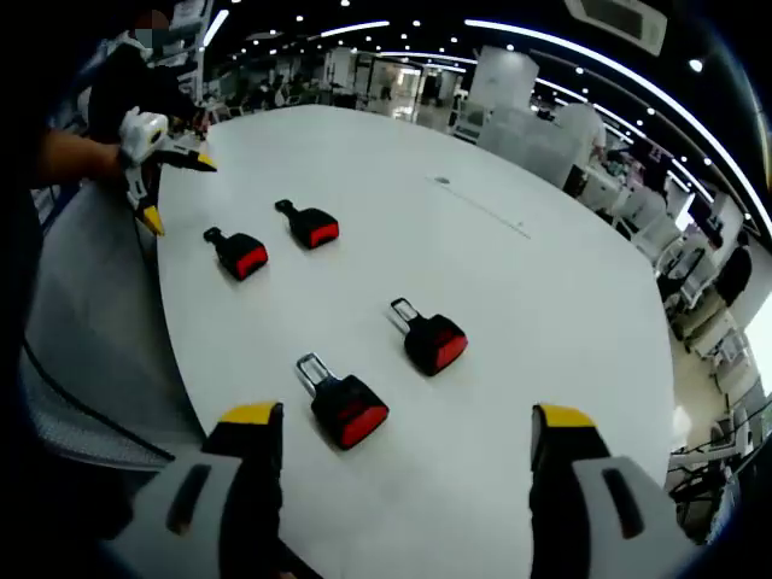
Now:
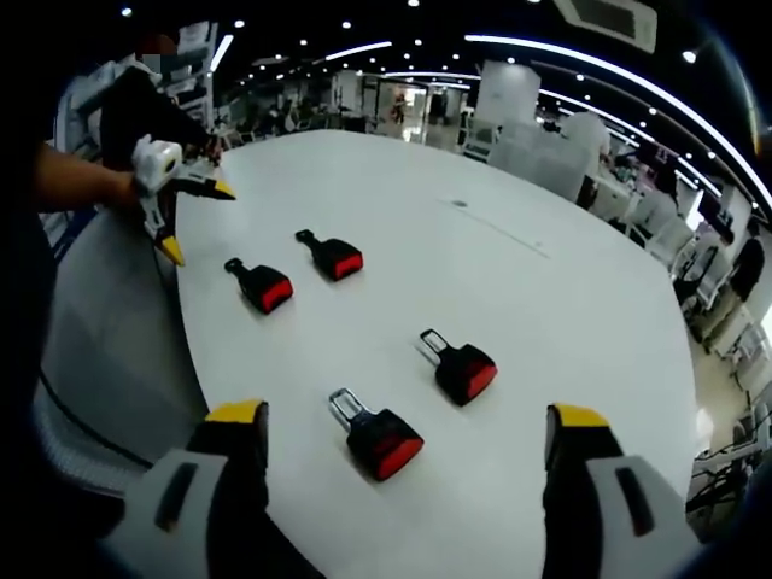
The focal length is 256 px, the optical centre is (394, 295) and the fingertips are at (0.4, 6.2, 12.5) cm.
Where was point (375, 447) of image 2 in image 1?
[339, 413]
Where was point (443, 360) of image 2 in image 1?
[412, 328]
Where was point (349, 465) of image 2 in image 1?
[313, 431]
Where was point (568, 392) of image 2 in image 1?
[543, 376]
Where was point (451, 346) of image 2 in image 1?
[422, 316]
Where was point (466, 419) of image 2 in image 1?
[433, 389]
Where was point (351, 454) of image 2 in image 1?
[316, 420]
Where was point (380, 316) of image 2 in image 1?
[353, 284]
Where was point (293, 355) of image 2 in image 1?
[265, 321]
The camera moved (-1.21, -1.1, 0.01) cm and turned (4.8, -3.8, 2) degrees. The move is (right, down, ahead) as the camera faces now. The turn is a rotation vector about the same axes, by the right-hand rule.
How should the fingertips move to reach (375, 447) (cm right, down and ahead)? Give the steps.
Same point in image 1: (339, 413)
Lens distortion: too large to triangulate
Depth by eye ≈ 16.7 cm
Right of the camera ≈ -1.4 cm
Down from the camera ≈ 11.4 cm
From the fingertips = (right, down, depth) − fingertips = (-1.4, 11.4, 16.7) − (0.4, 6.2, 12.5) = (-1.8, 5.2, 4.2) cm
Between the fingers? no
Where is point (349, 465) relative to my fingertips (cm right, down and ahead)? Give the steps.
Same point in image 1: (313, 431)
Lens distortion: too large to triangulate
Depth by eye ≈ 17.6 cm
Right of the camera ≈ -3.7 cm
Down from the camera ≈ 14.1 cm
From the fingertips = (right, down, depth) − fingertips = (-3.7, 14.1, 17.6) − (0.4, 6.2, 12.5) = (-4.1, 7.9, 5.1) cm
Between the fingers? no
